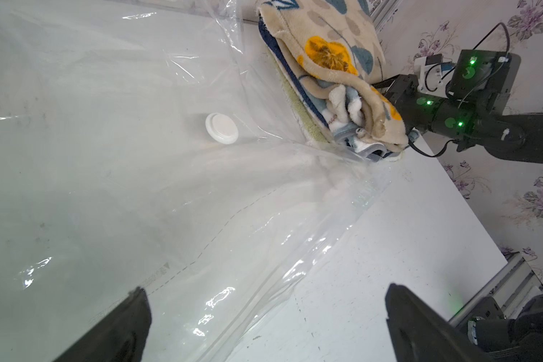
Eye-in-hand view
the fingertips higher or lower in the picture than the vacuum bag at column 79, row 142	lower
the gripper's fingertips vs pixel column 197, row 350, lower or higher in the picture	higher
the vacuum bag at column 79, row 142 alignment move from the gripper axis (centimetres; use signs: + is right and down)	(-25.0, 3.3)
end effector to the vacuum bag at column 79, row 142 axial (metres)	0.229
